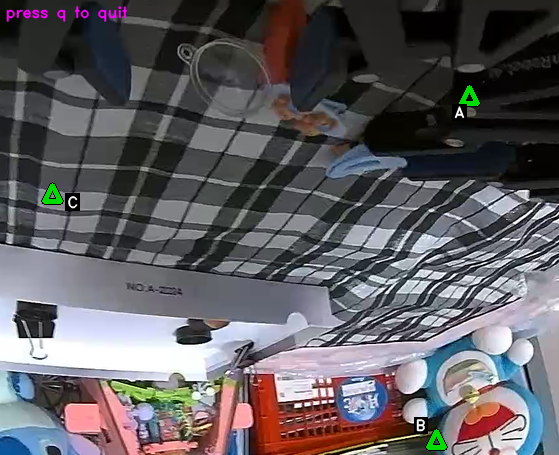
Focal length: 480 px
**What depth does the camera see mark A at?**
The depth is 14.2 centimetres.

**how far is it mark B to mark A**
It's about 69.1 centimetres.

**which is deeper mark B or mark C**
It would be mark B.

